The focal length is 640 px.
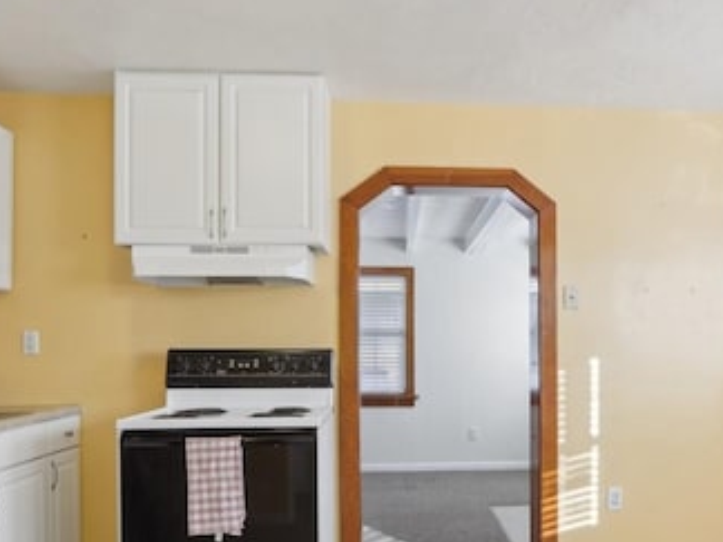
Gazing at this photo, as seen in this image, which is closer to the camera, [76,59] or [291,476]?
[291,476]

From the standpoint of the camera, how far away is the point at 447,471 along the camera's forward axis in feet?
19.5

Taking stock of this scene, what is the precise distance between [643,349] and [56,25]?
2.84 meters

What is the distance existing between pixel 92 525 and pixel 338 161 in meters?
2.07

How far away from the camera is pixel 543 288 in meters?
3.08

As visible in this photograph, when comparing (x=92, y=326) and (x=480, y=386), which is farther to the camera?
(x=480, y=386)

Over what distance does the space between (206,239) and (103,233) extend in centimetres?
67

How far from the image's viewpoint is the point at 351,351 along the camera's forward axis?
121 inches

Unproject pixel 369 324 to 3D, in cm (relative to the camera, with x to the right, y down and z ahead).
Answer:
(11, 55, 631)

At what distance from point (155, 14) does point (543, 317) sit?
204 cm

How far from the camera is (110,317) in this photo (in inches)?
126

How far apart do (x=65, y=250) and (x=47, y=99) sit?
2.33ft

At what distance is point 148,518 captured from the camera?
2389mm

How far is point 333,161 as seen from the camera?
3228 millimetres

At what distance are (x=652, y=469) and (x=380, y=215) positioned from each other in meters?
3.10

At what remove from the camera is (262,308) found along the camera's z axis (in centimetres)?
314

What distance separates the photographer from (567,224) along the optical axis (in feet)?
10.3

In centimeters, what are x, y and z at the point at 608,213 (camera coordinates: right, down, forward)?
(125, -29, 312)

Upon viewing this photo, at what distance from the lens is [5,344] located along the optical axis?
10.5ft

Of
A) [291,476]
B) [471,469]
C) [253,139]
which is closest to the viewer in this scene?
[291,476]

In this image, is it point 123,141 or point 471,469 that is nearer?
point 123,141

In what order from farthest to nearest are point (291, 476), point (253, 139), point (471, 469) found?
point (471, 469) > point (253, 139) > point (291, 476)

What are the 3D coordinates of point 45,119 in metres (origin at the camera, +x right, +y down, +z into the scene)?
(-1.43, -0.68, 3.32)
